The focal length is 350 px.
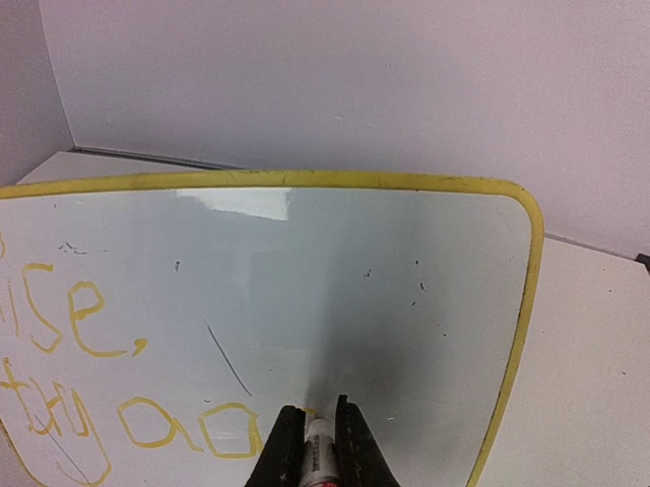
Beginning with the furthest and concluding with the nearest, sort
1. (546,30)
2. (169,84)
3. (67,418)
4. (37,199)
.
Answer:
(169,84)
(546,30)
(67,418)
(37,199)

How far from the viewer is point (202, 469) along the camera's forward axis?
0.462 ft

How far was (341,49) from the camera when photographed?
38.0 centimetres

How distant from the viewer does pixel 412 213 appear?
0.114 m

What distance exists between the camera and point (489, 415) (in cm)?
13.2

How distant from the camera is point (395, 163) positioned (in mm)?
460

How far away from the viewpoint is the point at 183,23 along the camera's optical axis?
16.06 inches

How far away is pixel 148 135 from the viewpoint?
56.6cm

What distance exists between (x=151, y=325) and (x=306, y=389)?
2.60 inches

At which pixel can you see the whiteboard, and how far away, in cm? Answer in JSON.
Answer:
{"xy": [304, 294], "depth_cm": 12.1}

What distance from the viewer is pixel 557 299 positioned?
32.6cm

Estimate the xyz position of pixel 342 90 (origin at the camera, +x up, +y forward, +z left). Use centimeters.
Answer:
(19.7, 41.7, -3.2)

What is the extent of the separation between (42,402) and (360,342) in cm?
17.7

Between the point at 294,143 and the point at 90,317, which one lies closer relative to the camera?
the point at 90,317

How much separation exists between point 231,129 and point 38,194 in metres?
0.423

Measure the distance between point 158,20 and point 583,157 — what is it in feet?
2.055

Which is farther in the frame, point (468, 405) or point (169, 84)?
point (169, 84)

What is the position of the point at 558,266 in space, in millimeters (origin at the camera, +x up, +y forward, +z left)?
(-27, 363, -298)

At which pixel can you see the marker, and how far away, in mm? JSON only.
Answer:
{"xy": [317, 453], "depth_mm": 75}

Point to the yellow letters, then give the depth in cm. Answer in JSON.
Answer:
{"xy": [177, 426], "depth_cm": 13.6}
